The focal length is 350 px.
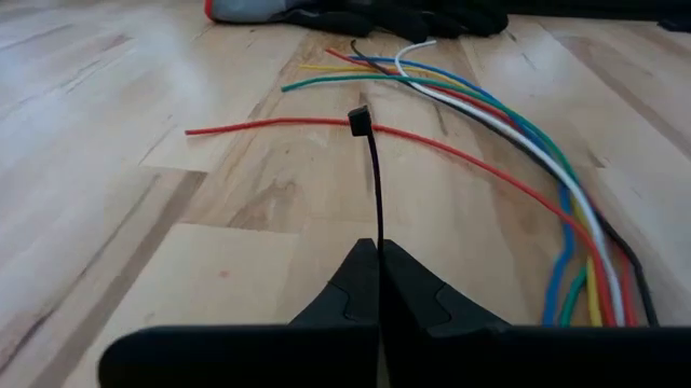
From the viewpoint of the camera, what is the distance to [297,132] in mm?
180

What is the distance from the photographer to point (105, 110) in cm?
19.3

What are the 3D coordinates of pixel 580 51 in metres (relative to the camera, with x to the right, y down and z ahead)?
(0.197, -0.124, 0.293)

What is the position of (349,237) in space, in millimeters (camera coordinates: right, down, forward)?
(0, 15, 125)

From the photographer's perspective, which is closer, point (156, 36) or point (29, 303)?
point (29, 303)

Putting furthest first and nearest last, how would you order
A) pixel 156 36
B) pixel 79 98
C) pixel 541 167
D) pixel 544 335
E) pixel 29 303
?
1. pixel 156 36
2. pixel 79 98
3. pixel 541 167
4. pixel 29 303
5. pixel 544 335

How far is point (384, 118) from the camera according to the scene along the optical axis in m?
0.194

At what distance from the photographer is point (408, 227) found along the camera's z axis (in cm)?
13.0

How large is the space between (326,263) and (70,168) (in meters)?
0.125

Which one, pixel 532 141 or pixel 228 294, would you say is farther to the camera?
pixel 532 141

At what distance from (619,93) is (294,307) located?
0.253 m

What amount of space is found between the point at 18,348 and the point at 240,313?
57mm

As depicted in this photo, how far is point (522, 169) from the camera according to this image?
15.9 cm

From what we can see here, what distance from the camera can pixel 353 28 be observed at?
29.9 cm

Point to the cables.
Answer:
(565, 203)

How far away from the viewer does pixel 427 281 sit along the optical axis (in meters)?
0.076

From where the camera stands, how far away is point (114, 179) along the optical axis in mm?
147

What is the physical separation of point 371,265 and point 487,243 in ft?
0.195
